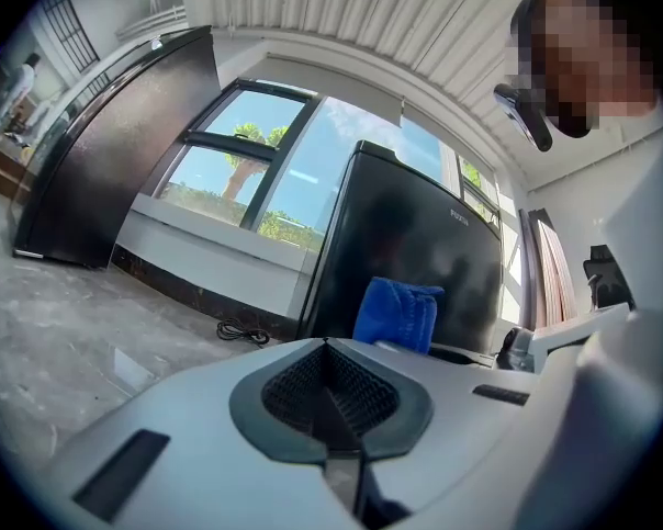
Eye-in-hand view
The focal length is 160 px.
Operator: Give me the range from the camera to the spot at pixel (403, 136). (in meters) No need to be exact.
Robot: 1.36 meters
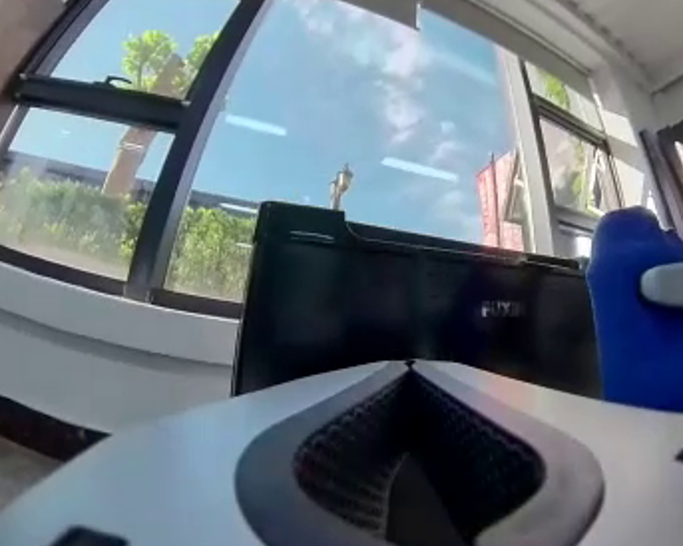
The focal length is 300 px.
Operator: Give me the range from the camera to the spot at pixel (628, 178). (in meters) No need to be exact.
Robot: 1.48 meters
